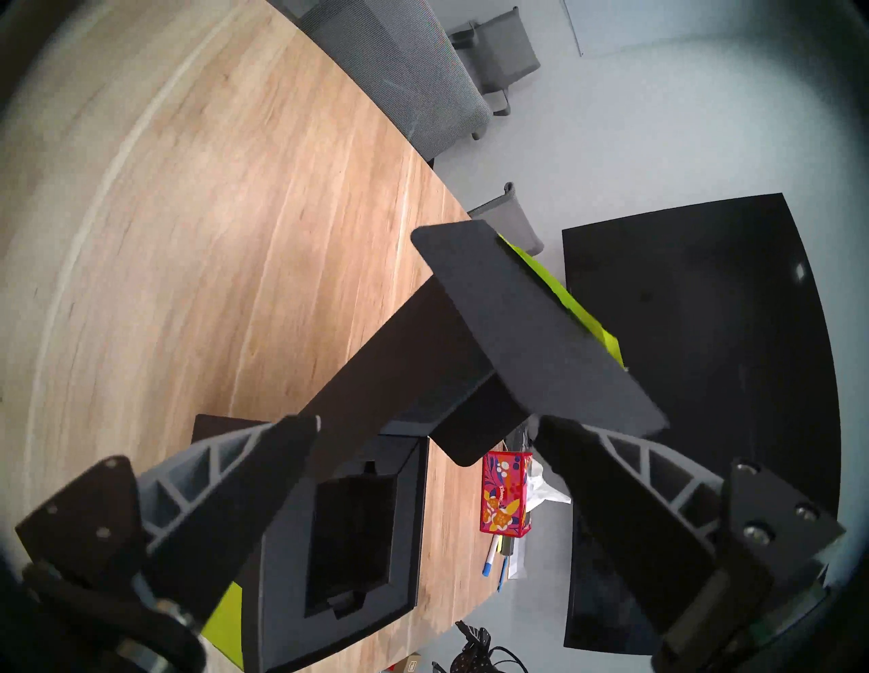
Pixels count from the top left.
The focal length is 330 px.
Question: How far off is the box near (x=505, y=468) from whoever took this picture? No need to be exact.
Answer: Around 92 cm.

Question: Tell me how long the box near (x=505, y=468) is, end to end. No need to be exact.
Answer: About 23 cm, I think.

Question: Estimate how far from the lens the yellow-green sticky note near (x=221, y=632) is. No need to be exact.
Answer: Looks like 21 cm.

Question: For a 30 cm opening, is the box near (x=505, y=468) narrow enough? (Y/N)
Answer: Y

